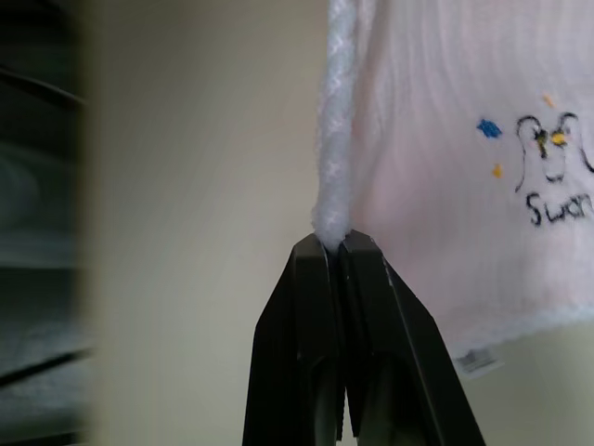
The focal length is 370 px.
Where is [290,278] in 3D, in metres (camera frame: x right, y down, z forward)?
(-0.001, 0.012, 0.075)

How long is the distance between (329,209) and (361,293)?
2.5 centimetres

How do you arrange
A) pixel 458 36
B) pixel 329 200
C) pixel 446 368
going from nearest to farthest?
pixel 446 368 < pixel 329 200 < pixel 458 36

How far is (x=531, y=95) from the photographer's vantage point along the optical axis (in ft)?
0.52

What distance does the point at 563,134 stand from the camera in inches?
6.23

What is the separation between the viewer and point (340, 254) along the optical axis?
0.263ft

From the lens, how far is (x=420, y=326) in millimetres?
64

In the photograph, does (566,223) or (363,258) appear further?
(566,223)

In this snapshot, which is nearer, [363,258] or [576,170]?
[363,258]

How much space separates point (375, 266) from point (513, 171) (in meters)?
0.12

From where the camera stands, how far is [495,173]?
0.15 meters

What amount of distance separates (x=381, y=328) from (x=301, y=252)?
0.080ft

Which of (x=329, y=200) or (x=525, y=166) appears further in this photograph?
(x=525, y=166)

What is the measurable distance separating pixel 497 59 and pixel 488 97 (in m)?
0.02

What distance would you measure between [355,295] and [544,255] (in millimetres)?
126

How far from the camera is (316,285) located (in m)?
0.07

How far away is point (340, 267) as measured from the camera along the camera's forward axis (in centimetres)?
7.8

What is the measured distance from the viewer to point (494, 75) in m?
0.15

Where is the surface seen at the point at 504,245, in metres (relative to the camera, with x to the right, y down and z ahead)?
(0.085, 0.011, 0.148)

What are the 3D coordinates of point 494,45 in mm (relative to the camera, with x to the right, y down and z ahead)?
(85, -74, 155)

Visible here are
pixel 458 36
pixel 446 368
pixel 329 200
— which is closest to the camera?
pixel 446 368

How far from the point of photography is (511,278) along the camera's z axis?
147 millimetres
